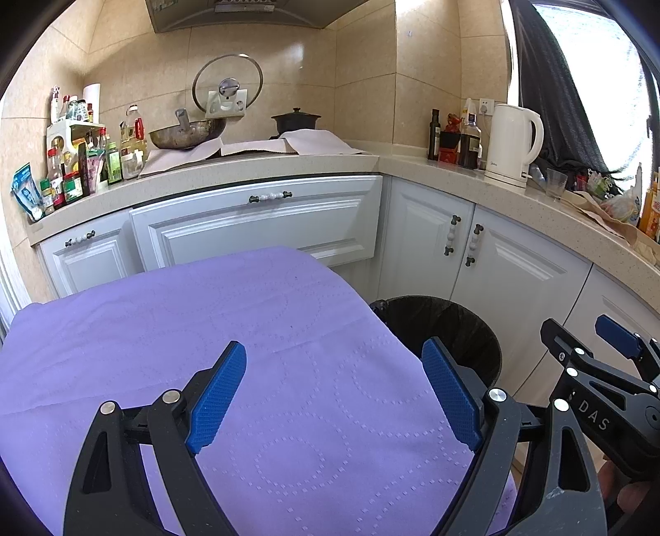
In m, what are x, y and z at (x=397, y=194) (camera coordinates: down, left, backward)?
(-0.276, -0.217, -0.800)

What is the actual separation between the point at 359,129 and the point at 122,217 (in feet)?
3.356

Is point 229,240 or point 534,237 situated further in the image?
point 229,240

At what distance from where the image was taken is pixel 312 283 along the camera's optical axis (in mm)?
412

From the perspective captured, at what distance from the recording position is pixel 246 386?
0.237 meters

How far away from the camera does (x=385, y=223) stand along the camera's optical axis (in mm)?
897

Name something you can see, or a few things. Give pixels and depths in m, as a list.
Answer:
- purple tablecloth [206, 330]: 0.303 m
- black pot [295, 122]: 0.844 m
- bin [454, 326]: 0.494 m
- wok [186, 134]: 0.624 m

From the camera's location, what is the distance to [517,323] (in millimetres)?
509

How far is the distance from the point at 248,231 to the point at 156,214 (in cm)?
26.5

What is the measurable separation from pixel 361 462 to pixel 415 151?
42.51 inches

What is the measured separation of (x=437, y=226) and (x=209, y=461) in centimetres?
74.2

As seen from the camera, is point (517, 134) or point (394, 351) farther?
point (517, 134)

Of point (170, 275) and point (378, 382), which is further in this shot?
point (170, 275)

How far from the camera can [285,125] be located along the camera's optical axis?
0.852m

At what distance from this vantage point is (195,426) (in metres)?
0.061

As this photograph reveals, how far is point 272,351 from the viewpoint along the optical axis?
28.3cm

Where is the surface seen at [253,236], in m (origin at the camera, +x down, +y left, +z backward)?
(-0.115, 0.224, -0.685)

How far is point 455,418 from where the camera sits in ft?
0.242
